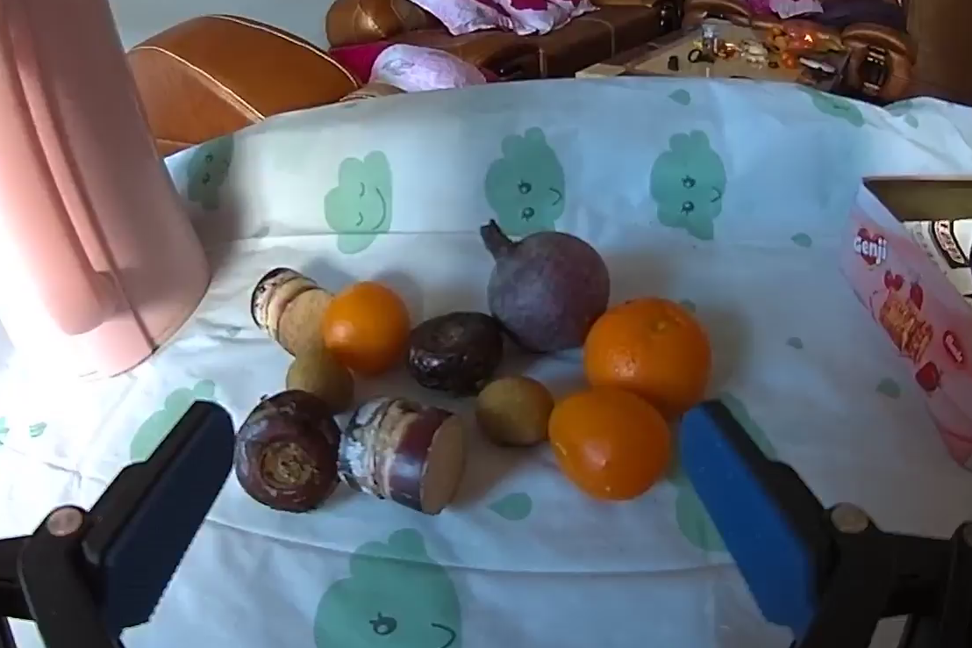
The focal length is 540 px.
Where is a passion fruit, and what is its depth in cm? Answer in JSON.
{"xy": [453, 352], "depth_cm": 19.2}
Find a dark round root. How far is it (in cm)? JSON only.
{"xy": [287, 450], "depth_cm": 15.8}
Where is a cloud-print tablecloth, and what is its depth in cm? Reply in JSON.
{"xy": [436, 644], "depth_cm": 12.0}
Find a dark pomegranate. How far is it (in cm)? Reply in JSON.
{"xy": [546, 289], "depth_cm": 19.4}
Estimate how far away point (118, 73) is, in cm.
22.2
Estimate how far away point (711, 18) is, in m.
2.87
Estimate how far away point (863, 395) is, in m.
0.16
